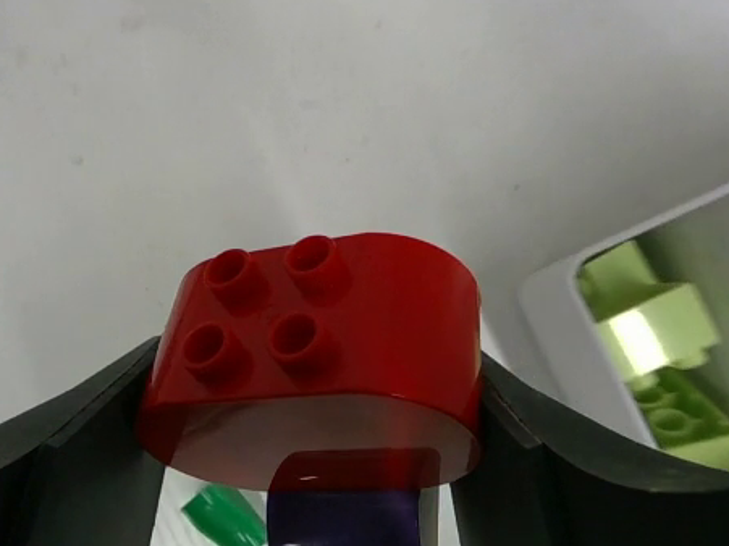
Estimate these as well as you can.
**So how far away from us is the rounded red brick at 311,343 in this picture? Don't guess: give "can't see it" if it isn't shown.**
The image puts the rounded red brick at 311,343 at a depth of 9.3cm.

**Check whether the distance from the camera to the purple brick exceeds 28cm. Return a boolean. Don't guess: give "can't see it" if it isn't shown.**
false

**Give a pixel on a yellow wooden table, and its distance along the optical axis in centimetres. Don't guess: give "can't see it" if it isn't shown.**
can't see it

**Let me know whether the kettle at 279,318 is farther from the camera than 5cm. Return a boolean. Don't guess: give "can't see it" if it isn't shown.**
can't see it

